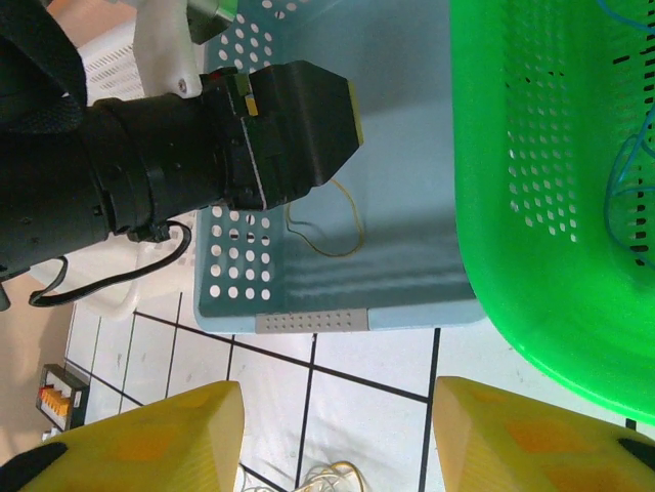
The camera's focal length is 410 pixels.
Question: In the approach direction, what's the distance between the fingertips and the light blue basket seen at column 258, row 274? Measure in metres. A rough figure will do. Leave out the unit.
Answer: 0.21

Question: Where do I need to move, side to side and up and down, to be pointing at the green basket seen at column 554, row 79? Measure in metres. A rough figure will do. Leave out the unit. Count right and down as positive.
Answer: 0.11, -0.06

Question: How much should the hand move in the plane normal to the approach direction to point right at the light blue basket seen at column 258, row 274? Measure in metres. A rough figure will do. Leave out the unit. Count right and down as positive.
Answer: -0.06, 0.09

